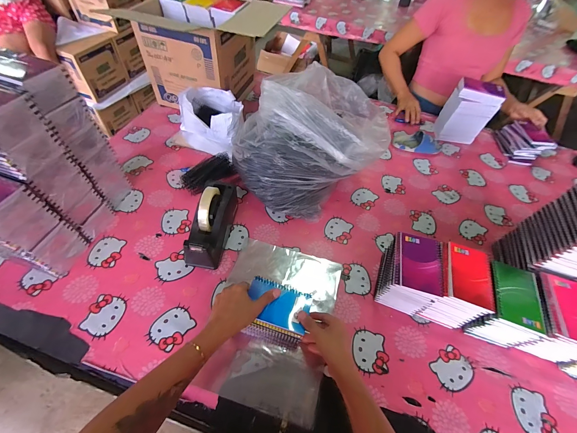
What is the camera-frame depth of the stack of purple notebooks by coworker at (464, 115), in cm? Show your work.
Edge pixels: (487, 82), (448, 142)
Physical size across the line of sight: about 25.6 cm
Size in pixels = sqrt((487 - 448)^2 + (142 - 82)^2) = 72 px
Focal length: about 260 px
Distance from the camera = focal length * physical size / size in pixels = 260 * 25.6 / 72 = 92.4 cm
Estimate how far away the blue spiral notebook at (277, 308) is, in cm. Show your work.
Edge pixels: (249, 286), (309, 311)
Physical size across the line of sight: about 13.1 cm
Size in pixels = sqrt((309 - 249)^2 + (311 - 286)^2) = 65 px
Distance from the camera = focal length * physical size / size in pixels = 260 * 13.1 / 65 = 52.4 cm
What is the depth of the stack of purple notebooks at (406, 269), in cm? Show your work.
Edge pixels: (410, 234), (410, 315)
Physical size across the line of sight: about 18.0 cm
Size in pixels = 315 - 234 = 81 px
Distance from the camera = focal length * physical size / size in pixels = 260 * 18.0 / 81 = 57.8 cm
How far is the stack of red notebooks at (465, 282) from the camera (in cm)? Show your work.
Edge pixels: (443, 244), (492, 313)
Physical size across the line of sight: about 18.8 cm
Size in pixels = sqrt((492 - 443)^2 + (313 - 244)^2) = 85 px
Distance from the camera = focal length * physical size / size in pixels = 260 * 18.8 / 85 = 57.5 cm
